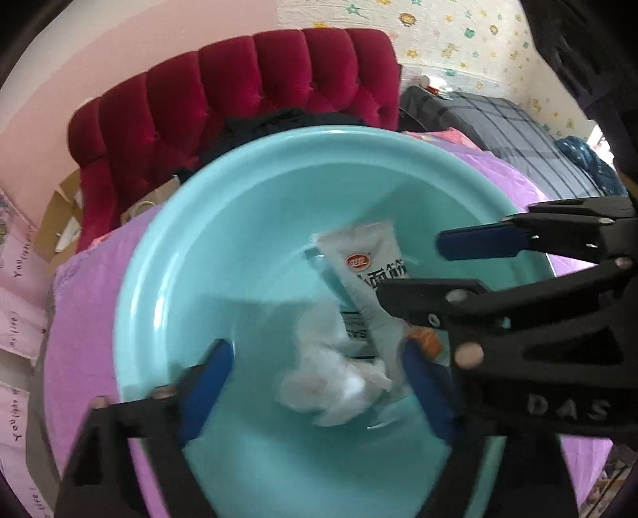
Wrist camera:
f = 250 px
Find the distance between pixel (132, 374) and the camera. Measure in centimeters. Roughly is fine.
The depth is 9 centimeters.
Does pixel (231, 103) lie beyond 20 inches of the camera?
yes
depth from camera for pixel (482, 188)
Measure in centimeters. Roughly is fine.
Approximately 15 centimeters.
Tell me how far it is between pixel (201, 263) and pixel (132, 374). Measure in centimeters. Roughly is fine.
Somewhere around 8 centimeters.
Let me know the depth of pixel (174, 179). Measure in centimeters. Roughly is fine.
Looks like 65 centimeters.
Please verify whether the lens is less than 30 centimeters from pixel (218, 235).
yes
